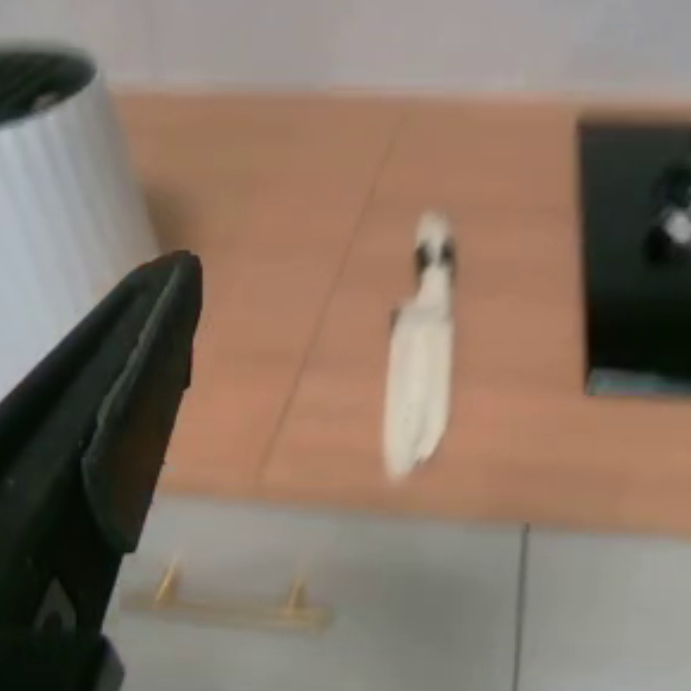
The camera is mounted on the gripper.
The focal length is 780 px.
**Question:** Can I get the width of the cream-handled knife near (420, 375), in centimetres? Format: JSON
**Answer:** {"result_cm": 4.0}

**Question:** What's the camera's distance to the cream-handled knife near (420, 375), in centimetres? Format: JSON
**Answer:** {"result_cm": 50.1}

